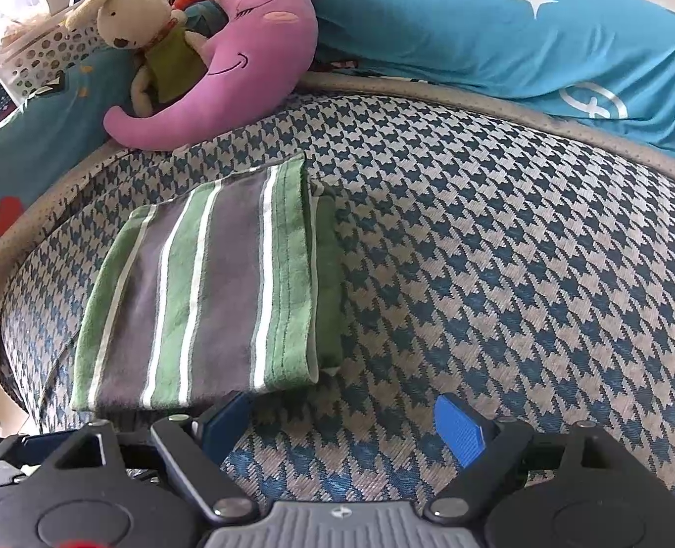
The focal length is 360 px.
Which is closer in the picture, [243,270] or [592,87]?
[243,270]

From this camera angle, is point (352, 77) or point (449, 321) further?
point (352, 77)

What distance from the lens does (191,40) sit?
16.19 inches

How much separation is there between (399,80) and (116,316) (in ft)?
1.289

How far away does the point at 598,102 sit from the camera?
0.290 meters

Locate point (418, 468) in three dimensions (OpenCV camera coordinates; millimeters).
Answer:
(40, 94, 161)

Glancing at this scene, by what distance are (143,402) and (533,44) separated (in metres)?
0.468

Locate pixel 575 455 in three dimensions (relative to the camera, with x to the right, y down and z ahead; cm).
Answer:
(5.3, 3.9, 6.3)

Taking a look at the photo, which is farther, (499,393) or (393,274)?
(393,274)

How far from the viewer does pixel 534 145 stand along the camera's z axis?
0.303 m

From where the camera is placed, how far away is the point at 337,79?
438mm

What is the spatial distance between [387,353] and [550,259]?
130 mm

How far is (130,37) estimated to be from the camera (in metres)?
0.368

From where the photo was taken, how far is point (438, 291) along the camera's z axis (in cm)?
22.8

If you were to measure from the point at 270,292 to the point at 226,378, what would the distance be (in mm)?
56

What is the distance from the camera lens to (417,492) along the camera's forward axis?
0.153 m

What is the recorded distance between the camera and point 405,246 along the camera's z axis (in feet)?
0.842

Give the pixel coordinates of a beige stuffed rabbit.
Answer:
(139, 23)

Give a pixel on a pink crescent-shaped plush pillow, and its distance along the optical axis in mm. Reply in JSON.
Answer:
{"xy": [237, 68], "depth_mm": 352}
